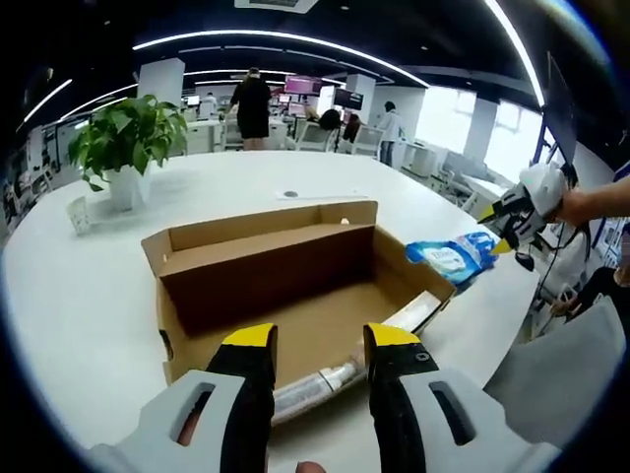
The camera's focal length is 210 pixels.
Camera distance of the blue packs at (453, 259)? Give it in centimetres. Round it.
35 cm
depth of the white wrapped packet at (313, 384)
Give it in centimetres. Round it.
16 cm
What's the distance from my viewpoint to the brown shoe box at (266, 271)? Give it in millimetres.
230 mm
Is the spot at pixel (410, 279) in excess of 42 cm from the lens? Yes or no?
no
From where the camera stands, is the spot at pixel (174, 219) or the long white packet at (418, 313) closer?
the long white packet at (418, 313)
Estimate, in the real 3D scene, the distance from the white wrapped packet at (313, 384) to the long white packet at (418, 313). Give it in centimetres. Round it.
13 cm
